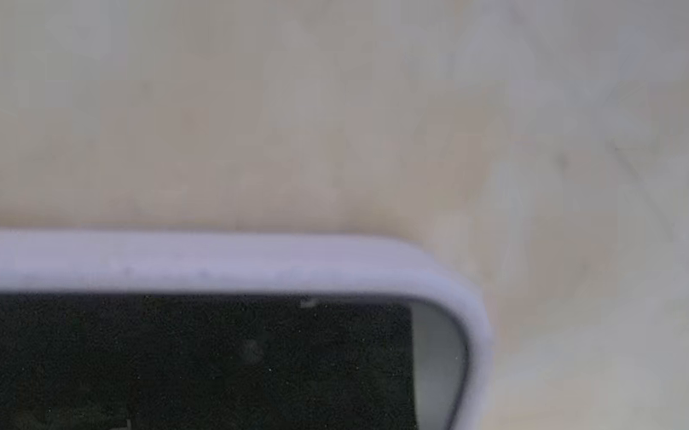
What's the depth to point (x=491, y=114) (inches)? 3.0 in
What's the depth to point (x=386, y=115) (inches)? 2.8 in
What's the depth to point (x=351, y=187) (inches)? 2.8 in
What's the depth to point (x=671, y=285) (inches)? 3.7 in
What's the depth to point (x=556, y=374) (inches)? 3.7 in
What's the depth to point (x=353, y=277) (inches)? 2.7 in
